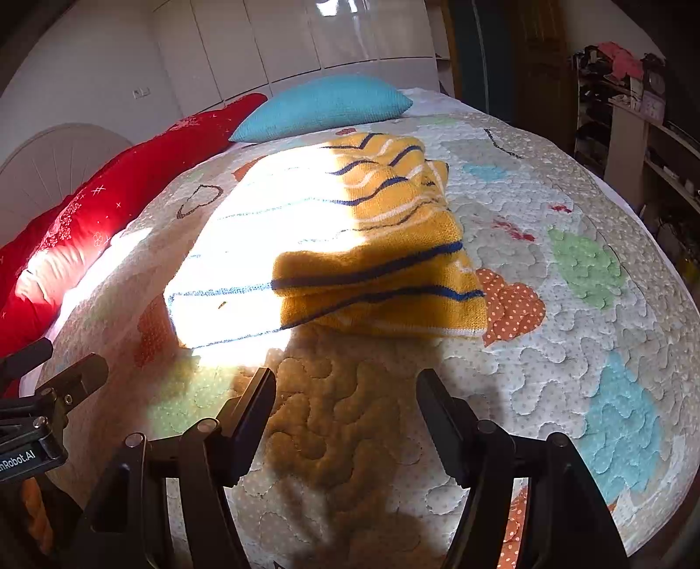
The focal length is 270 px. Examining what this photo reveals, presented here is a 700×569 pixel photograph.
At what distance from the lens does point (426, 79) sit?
1437 millimetres

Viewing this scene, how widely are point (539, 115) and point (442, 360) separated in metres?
2.986

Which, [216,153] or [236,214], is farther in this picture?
[216,153]

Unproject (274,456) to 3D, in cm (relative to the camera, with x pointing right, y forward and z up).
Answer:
(-3.7, 12.0, -8.0)

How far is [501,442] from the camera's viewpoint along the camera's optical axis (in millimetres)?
63

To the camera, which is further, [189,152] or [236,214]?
[189,152]

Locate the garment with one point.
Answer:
(350, 245)

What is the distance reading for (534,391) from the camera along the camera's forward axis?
111 millimetres

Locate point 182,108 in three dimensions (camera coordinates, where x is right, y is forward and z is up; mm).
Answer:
(-1420, 1565, 1689)

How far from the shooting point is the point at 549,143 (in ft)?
0.938

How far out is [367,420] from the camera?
12.6 cm

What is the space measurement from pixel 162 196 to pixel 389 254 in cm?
66.8

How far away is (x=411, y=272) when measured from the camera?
0.126 meters

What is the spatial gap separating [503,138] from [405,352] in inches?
16.16

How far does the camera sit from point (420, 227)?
0.120m

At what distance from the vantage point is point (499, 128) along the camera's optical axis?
0.351m

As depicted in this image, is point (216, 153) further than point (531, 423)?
Yes

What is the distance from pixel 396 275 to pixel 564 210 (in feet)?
0.740
